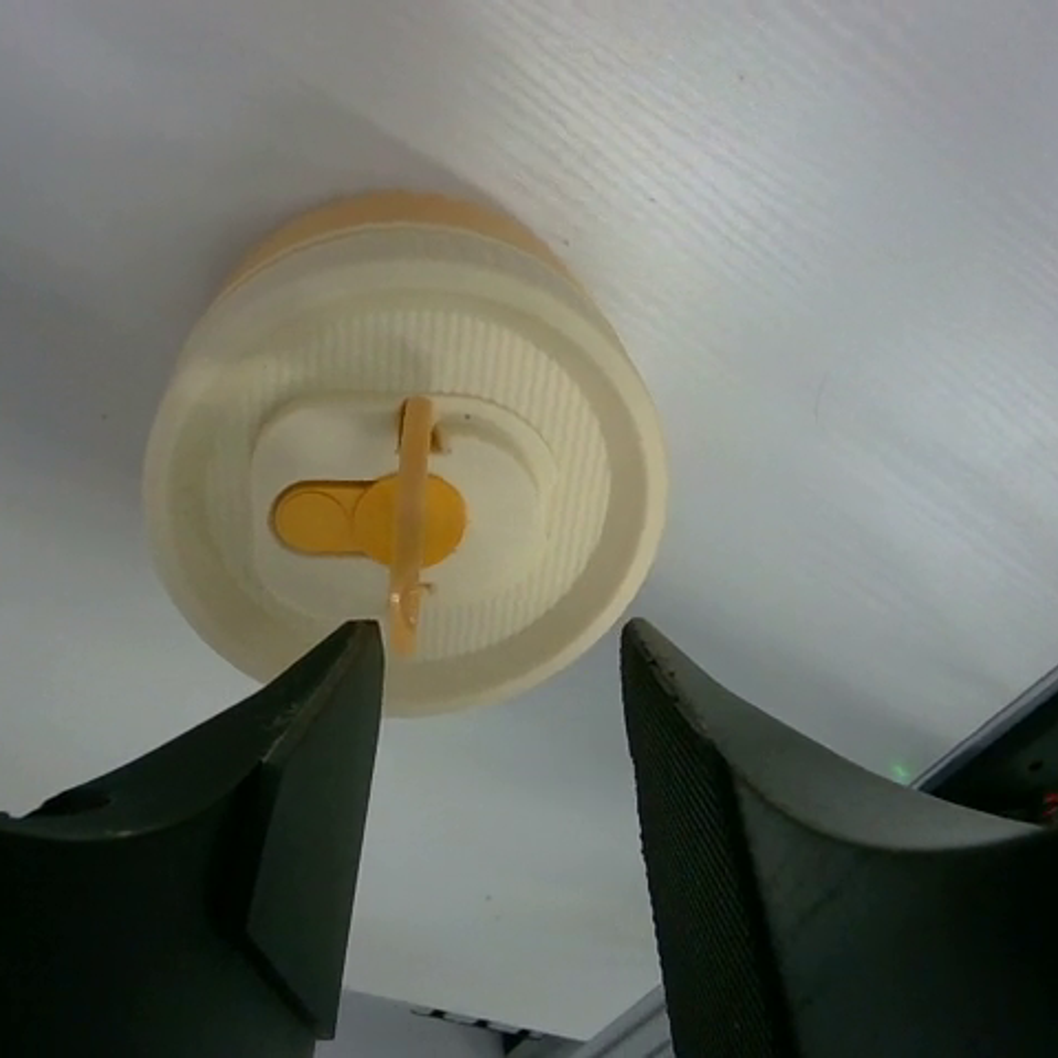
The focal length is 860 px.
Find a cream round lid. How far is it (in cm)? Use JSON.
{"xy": [406, 439], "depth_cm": 17.7}
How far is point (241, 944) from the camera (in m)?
0.074
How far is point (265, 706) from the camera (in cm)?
10.3
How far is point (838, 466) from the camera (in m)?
0.277
